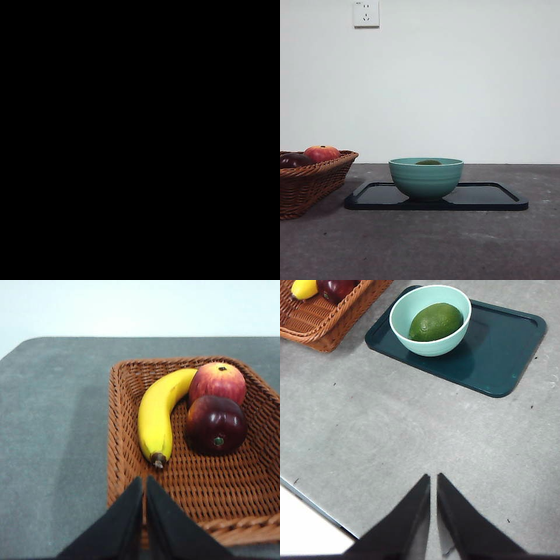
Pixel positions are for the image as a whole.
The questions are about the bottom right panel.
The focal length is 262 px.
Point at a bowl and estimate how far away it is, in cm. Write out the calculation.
Position in the image: (400, 331)
Edges: (393, 306), (466, 331)
Apparent size = sqrt((466 - 393)^2 + (331 - 306)^2) = 77 px
True size: about 11.9 cm
Depth = focal length * true size / apparent size = 262 * 11.9 / 77 = 40.5 cm
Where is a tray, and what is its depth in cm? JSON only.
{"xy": [503, 356], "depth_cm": 39.5}
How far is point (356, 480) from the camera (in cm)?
34.0
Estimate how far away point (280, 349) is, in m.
0.480
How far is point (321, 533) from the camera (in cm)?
31.7
